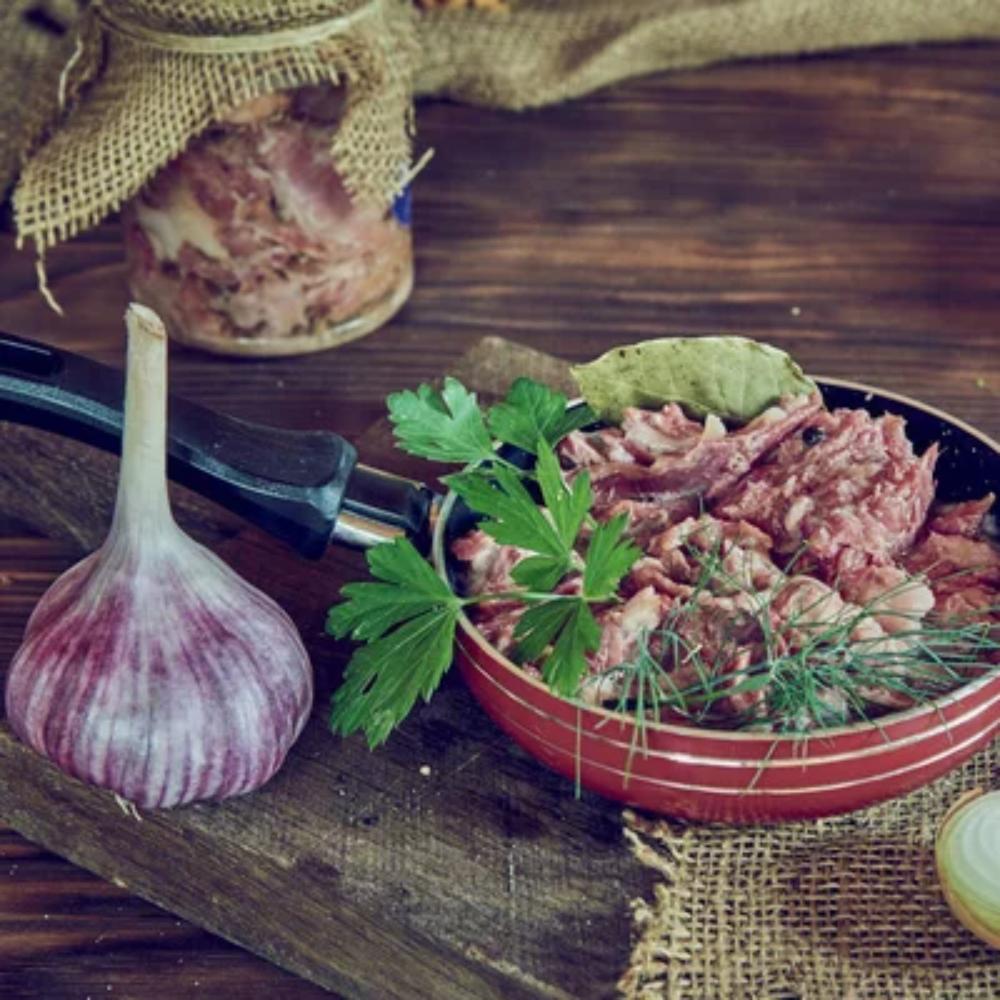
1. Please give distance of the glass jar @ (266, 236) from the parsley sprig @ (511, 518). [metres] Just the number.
0.220
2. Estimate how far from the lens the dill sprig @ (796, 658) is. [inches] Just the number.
22.7
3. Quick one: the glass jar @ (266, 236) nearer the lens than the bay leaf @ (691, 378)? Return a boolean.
False
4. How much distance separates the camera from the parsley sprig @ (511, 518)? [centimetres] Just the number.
58.7
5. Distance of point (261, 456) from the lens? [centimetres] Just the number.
62.9
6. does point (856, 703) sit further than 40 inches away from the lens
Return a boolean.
False
